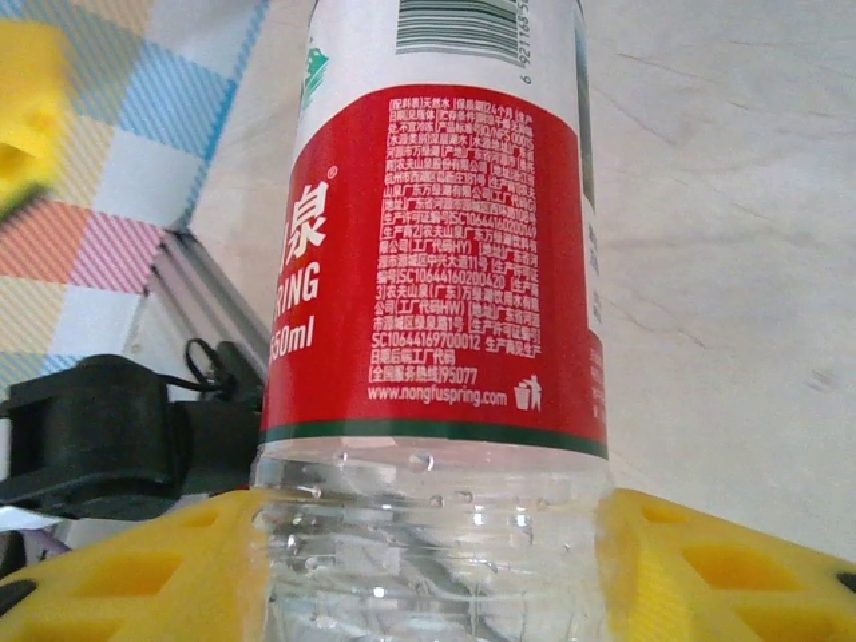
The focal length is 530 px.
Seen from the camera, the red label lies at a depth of 2.7 inches.
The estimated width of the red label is 1.9 inches.
